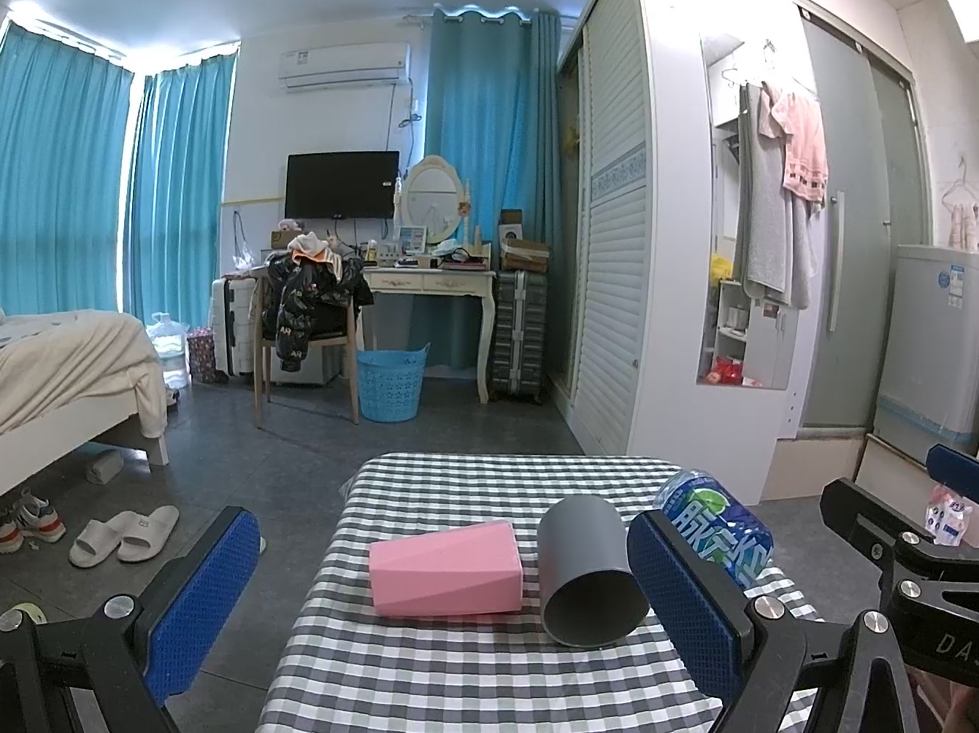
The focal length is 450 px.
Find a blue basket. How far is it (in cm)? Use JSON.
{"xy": [387, 373], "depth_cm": 200.4}
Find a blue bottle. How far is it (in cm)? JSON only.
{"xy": [715, 524], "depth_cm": 28.3}
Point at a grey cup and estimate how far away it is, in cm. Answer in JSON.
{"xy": [590, 594], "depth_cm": 29.6}
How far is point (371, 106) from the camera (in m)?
2.463
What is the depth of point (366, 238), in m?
2.677
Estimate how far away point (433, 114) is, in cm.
245.5
